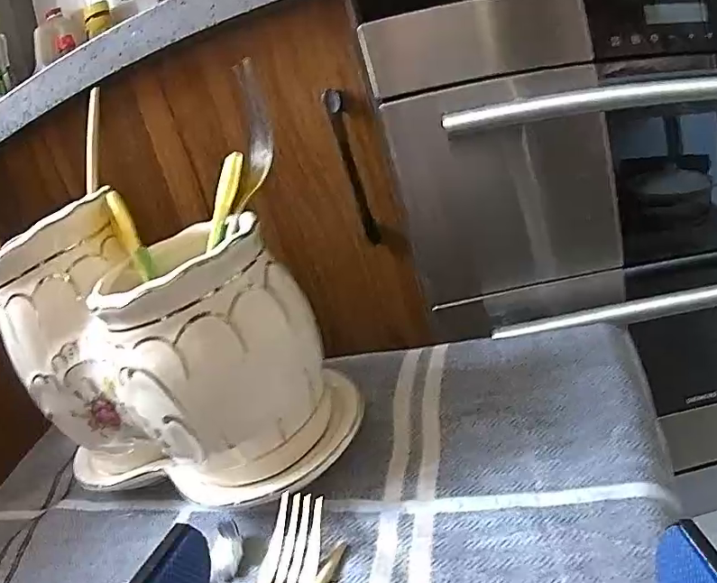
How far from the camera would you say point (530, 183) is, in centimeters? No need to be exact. About 50 cm.
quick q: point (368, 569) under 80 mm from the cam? Nope.
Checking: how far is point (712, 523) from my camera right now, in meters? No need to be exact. About 0.64 m.
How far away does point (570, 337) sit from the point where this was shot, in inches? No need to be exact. About 11 in.
